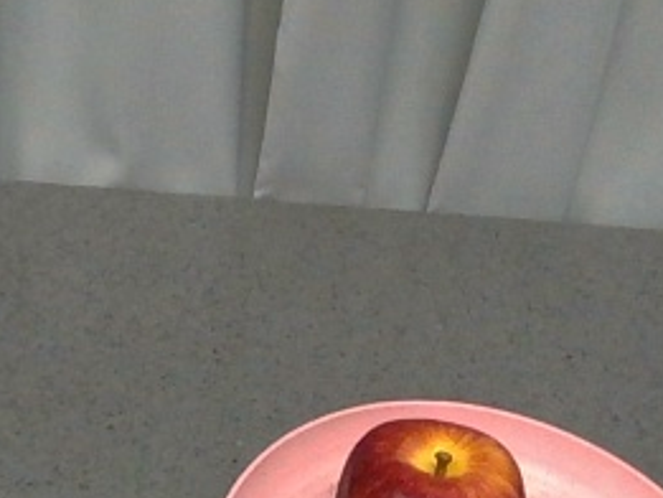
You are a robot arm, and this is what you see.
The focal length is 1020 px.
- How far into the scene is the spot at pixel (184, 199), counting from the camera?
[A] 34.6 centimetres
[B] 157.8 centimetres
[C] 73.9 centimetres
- [C]
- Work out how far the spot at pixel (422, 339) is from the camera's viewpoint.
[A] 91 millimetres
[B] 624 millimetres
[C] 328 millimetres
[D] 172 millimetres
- [B]
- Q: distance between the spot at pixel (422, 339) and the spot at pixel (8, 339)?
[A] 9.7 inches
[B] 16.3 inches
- [A]
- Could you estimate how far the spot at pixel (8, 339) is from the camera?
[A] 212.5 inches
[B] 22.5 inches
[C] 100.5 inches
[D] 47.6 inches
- [B]
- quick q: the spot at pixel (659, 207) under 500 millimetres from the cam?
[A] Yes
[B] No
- [B]
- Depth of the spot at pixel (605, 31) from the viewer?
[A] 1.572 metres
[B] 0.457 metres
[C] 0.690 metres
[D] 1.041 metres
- [C]
